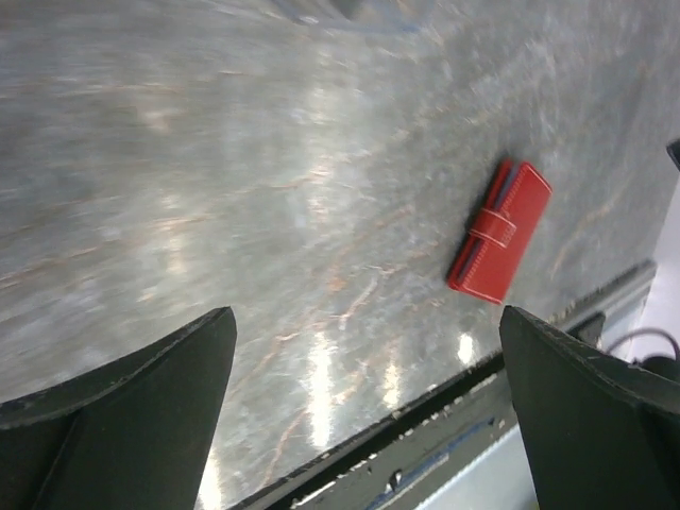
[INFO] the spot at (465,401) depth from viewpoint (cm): 44.5
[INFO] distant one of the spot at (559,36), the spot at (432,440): spot at (432,440)
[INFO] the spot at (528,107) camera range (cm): 33.2
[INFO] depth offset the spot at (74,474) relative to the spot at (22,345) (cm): -11.2
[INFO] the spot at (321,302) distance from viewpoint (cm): 27.3
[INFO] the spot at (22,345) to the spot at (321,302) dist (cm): 14.2
